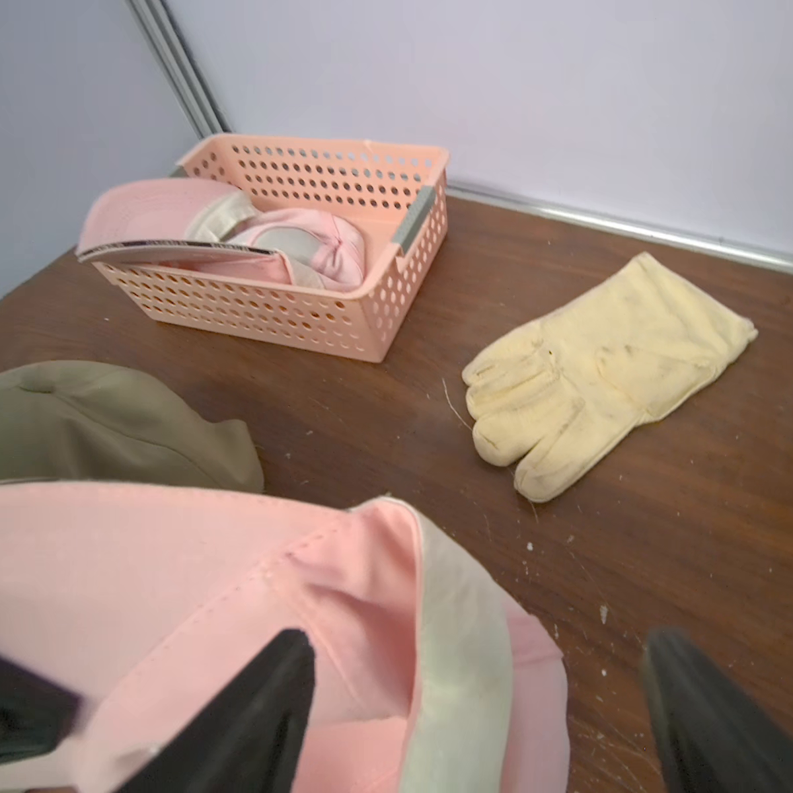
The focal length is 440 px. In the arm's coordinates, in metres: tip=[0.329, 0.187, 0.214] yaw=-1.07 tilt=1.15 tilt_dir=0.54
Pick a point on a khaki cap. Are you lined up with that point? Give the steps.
Khaki cap: pixel (76, 425)
Spot straight below the gripper: (488, 734)
Offset right in the picture ≈ -0.235 m
Offset up in the picture ≈ 0.131 m
Picture right, in the arm's axes = (cos(yaw), sin(yaw)) = (cos(-1.07), sin(-1.07)) = (0.480, -0.877)
Picture up, in the arm's axes = (-sin(yaw), cos(yaw)) = (0.877, 0.480)
Move = offset right × picture right + offset up × picture up = -0.235 × (0.480, -0.877) + 0.131 × (0.877, 0.480) = (0.002, 0.269) m
Goal = tip + move = (0.329, 0.187) + (0.002, 0.269) = (0.331, 0.456) m
Distance to move = √(0.002² + 0.269²) = 0.269 m
Lined up (within 0.02 m)? 0.269 ≥ 0.02, so no
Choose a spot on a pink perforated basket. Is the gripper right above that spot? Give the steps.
Pink perforated basket: pixel (284, 316)
Spot straight below the gripper: (488, 734)
Offset right in the picture ≈ -0.163 m
Offset up in the picture ≈ 0.269 m
Picture right, in the arm's axes = (cos(yaw), sin(yaw)) = (cos(-1.07), sin(-1.07)) = (0.480, -0.877)
Picture up, in the arm's axes = (-sin(yaw), cos(yaw)) = (0.877, 0.480)
Move = offset right × picture right + offset up × picture up = -0.163 × (0.480, -0.877) + 0.269 × (0.877, 0.480) = (0.158, 0.272) m
Goal = tip + move = (0.329, 0.187) + (0.158, 0.272) = (0.487, 0.459) m
Distance to move = √(0.158² + 0.272²) = 0.315 m
Lined up (within 0.02 m)? 0.315 ≥ 0.02, so no
